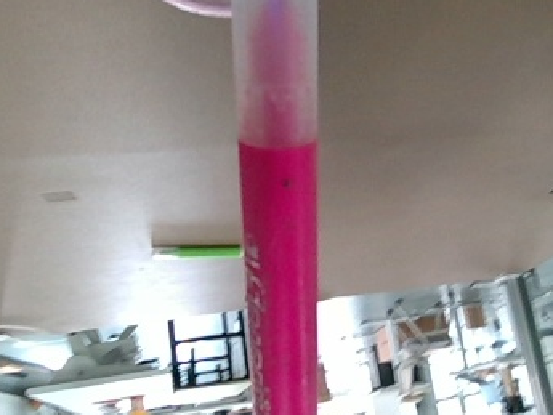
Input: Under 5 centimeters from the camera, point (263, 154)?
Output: No
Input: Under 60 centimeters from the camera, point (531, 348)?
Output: No
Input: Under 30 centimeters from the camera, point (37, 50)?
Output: No
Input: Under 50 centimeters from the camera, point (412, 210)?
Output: No
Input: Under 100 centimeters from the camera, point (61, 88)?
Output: Yes
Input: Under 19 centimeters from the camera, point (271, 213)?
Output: Yes
